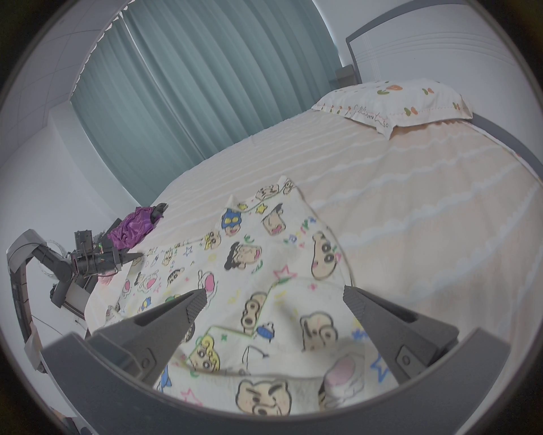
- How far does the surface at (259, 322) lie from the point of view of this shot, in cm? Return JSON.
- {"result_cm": 12.9}
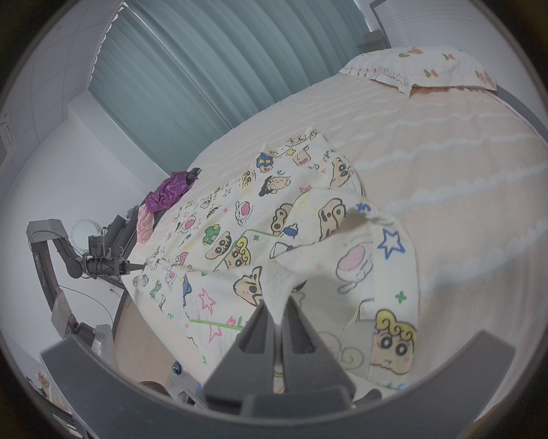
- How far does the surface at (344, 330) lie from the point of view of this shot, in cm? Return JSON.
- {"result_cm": 8.9}
